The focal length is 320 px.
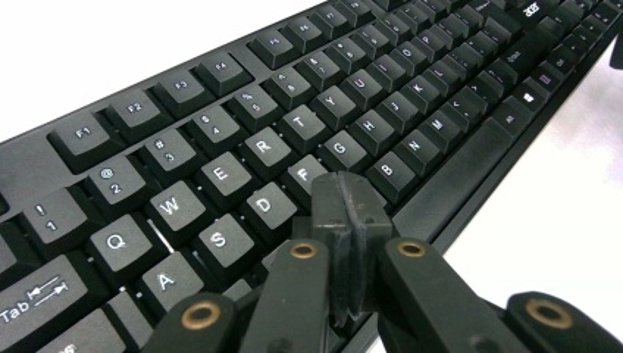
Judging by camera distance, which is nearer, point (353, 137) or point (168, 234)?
point (168, 234)

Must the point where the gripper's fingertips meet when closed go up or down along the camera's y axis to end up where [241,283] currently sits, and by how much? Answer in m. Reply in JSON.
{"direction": "down", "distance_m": 0.025}

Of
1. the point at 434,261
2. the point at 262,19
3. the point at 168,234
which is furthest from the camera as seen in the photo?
the point at 262,19

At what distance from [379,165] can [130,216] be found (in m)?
0.090

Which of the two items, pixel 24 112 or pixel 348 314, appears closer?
pixel 348 314

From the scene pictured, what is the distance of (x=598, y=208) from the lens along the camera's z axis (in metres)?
0.166

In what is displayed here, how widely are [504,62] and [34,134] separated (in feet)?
0.718

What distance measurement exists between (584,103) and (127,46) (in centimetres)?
27.5

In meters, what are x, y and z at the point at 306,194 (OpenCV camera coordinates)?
(-0.002, 0.006, 0.113)

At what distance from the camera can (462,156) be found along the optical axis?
14.0 cm

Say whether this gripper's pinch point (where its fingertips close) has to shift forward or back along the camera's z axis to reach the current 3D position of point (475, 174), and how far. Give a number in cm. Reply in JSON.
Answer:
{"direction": "forward", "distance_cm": 2.4}

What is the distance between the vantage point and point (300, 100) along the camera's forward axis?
136 mm

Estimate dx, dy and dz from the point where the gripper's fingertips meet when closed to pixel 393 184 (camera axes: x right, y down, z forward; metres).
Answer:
(0.022, -0.004, 0.010)

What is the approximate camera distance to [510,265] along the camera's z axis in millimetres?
140

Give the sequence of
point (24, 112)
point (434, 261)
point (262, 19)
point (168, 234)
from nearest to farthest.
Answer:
point (434, 261) → point (168, 234) → point (24, 112) → point (262, 19)

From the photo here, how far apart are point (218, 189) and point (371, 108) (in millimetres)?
78

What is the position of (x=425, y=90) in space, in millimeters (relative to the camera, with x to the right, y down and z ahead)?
(54, -41, 152)

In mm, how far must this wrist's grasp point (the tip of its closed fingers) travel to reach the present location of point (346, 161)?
17

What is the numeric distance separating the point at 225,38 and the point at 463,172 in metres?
0.139

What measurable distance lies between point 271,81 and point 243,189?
0.051 metres

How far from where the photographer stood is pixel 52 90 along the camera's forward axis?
0.138m

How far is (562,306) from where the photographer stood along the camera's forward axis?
57 millimetres

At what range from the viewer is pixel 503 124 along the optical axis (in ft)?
0.505

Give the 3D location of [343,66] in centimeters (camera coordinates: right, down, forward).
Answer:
(1.5, -5.2, 15.2)

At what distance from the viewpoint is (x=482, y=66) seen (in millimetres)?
176

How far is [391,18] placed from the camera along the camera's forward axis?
0.566 feet

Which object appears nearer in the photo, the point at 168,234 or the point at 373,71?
the point at 168,234
